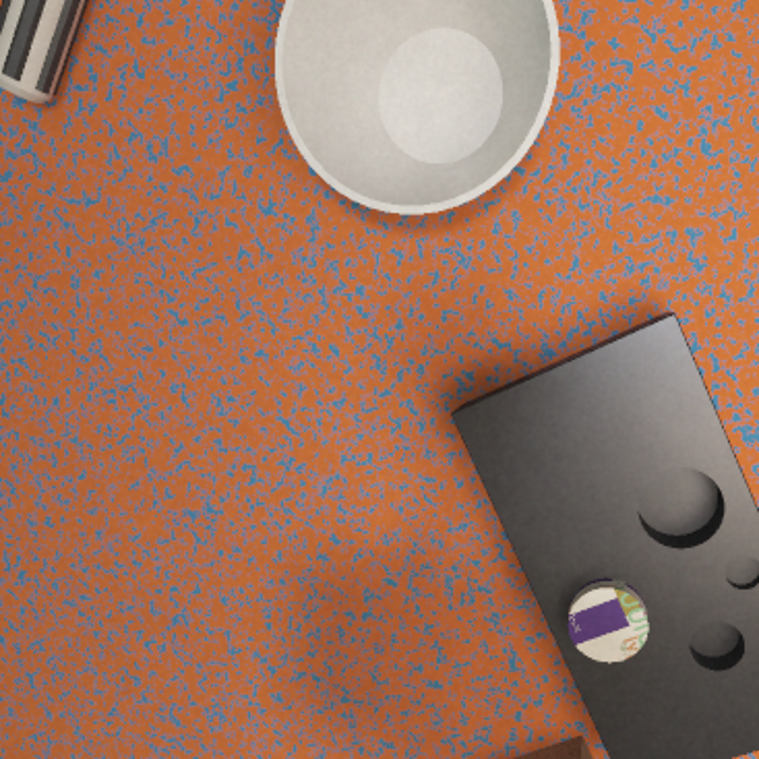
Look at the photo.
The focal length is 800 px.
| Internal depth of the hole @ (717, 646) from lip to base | 1.1 centimetres |
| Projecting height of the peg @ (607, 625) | 1.0 centimetres |
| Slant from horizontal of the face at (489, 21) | 63° |
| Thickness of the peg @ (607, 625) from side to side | 2.6 centimetres |
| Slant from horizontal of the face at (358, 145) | 64° |
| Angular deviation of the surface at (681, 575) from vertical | 90° |
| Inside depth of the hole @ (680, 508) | 1.6 centimetres |
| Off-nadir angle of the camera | 17° |
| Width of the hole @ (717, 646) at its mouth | 1.8 centimetres |
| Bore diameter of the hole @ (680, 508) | 2.8 centimetres |
